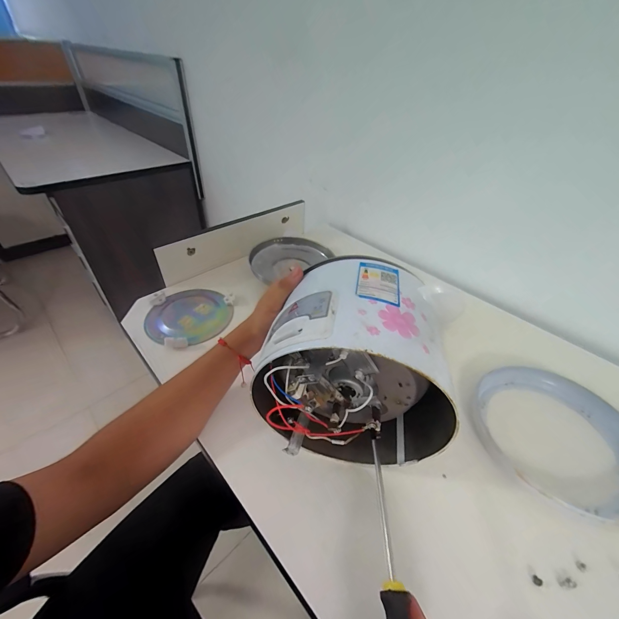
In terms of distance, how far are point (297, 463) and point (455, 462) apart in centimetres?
20.1

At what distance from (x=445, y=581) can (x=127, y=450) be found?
36.3cm

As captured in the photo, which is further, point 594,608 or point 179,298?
point 179,298

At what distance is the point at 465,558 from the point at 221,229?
0.648 m

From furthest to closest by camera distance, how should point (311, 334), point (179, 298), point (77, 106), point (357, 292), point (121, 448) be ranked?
point (77, 106)
point (179, 298)
point (121, 448)
point (357, 292)
point (311, 334)

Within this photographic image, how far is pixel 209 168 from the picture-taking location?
4.118 ft

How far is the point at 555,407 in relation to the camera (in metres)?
0.431

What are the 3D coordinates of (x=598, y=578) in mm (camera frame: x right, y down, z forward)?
(287, 268, 294)

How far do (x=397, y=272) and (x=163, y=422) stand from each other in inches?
12.78

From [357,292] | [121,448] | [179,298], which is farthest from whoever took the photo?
[179,298]

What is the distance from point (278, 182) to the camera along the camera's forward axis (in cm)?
136.8

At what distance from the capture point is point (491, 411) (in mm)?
447

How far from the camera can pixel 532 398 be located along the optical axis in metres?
0.445

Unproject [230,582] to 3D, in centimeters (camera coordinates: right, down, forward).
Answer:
(-21.6, 74.3, 80.3)

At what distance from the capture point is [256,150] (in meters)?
1.248

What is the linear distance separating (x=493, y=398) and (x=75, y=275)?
206.0 cm

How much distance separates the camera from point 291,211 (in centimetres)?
74.5

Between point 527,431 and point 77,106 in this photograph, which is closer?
point 527,431

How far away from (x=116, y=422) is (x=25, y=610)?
0.293 metres

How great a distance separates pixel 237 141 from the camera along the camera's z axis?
1188 mm

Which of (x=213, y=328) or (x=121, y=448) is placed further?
(x=213, y=328)

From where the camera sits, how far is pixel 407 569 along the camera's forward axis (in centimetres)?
30.7

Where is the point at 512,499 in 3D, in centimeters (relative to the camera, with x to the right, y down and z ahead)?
(23.8, 22.2, 34.5)
